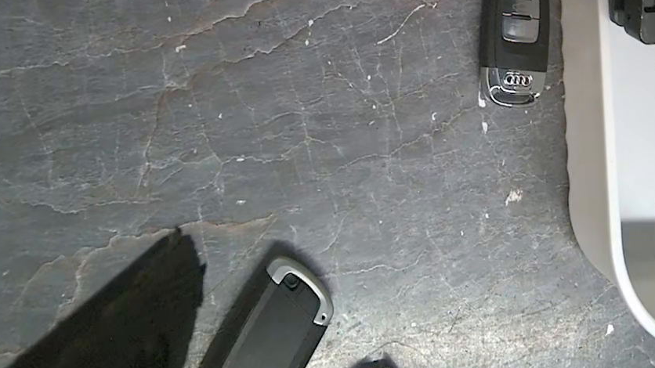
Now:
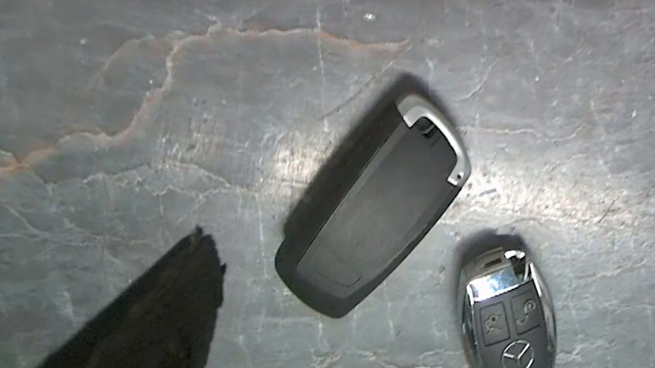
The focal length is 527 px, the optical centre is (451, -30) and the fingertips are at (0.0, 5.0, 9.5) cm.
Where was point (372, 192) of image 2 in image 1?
[250, 347]
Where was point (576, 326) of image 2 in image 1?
out of view
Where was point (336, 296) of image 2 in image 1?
out of view
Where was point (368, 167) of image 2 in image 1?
[245, 326]
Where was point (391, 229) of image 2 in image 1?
out of view
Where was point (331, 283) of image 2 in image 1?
out of view
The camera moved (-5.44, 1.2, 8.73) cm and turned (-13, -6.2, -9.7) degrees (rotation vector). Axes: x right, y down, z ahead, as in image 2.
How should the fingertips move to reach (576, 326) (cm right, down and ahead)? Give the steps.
In image 1: out of view, so can't triangulate
Depth ~ 22.0 cm
Right of the camera ~ 5.2 cm
Down from the camera ~ 14.0 cm
From the fingertips = (right, down, depth) - fingertips = (5.2, 14.0, 22.0) - (0.0, 5.0, 9.5) = (5.2, 9.0, 12.5) cm
Between the fingers? no
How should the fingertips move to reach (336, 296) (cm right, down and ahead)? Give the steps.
In image 1: out of view, so can't triangulate
Depth ~ 18.6 cm
Right of the camera ~ -4.1 cm
Down from the camera ~ 10.8 cm
From the fingertips = (right, down, depth) - fingertips = (-4.1, 10.8, 18.6) - (0.0, 5.0, 9.5) = (-4.1, 5.8, 9.1) cm
Between the fingers? no
